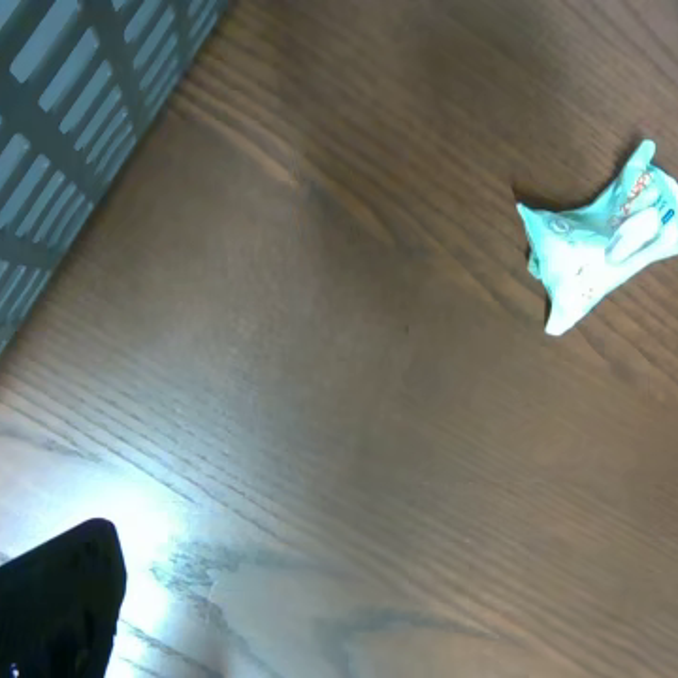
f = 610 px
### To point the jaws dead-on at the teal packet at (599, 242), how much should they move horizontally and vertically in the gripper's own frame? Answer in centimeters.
Right by 11.0 centimeters, then down by 3.4 centimeters.

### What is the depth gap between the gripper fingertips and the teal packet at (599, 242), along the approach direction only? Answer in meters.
0.280 meters.

